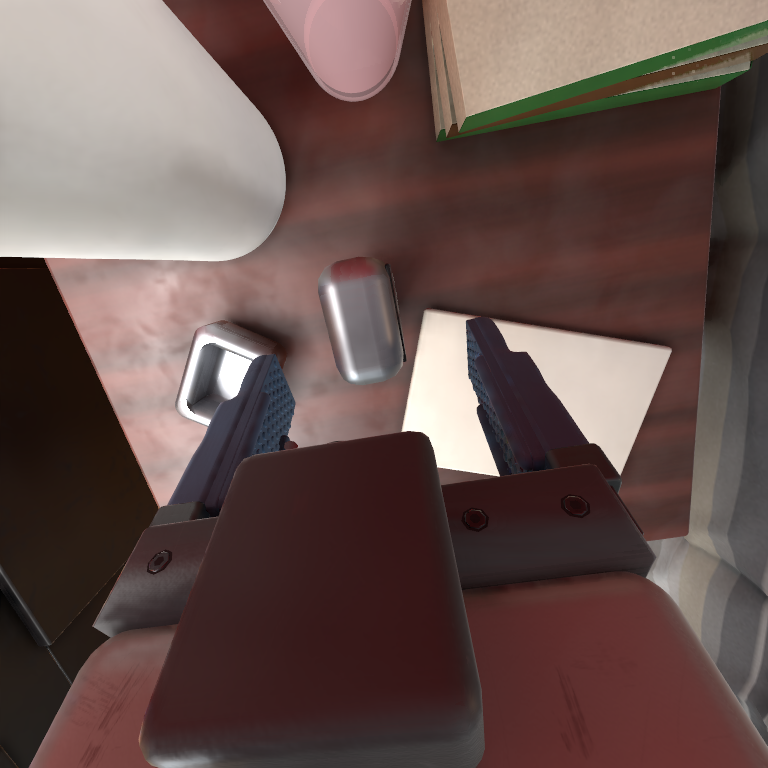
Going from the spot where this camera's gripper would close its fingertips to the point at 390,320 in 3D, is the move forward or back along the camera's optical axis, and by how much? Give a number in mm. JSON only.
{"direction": "back", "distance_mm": 31}

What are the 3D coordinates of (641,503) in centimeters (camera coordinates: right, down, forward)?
(22.9, 10.6, 32.4)

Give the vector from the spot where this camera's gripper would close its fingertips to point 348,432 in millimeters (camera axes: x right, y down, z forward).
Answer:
(-26, 50, 150)

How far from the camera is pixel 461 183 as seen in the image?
0.815ft

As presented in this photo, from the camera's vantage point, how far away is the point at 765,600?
416 millimetres

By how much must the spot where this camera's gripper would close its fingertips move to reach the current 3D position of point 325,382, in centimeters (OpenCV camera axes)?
(-4.3, 0.7, 13.7)

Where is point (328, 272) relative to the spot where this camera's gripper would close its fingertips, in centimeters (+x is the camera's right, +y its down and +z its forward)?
(-1.5, -2.9, -3.5)

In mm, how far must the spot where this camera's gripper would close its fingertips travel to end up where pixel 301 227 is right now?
154

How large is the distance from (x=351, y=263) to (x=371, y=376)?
0.039 m

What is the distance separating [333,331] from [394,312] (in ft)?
0.075

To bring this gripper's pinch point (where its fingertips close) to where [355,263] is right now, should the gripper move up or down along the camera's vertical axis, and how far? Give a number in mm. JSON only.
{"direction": "up", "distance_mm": 32}

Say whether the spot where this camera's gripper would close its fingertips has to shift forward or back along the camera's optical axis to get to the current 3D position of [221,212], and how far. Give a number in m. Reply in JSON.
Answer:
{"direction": "forward", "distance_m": 0.022}

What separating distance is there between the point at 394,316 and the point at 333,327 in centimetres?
2.2

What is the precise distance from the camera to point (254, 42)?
22.6 cm

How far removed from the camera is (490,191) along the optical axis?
0.249m

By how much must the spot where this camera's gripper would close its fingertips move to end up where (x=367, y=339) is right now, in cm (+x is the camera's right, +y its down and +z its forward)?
(-0.2, -0.7, -3.2)

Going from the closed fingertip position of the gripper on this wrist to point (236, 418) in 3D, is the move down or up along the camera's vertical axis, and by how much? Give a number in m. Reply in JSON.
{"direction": "down", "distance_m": 0.020}

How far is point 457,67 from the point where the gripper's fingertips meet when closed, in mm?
150

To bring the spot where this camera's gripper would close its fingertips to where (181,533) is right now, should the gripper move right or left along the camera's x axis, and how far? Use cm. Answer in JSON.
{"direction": "left", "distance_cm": 3.8}

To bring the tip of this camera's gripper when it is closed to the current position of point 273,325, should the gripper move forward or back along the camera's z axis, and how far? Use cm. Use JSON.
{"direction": "forward", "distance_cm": 12.3}
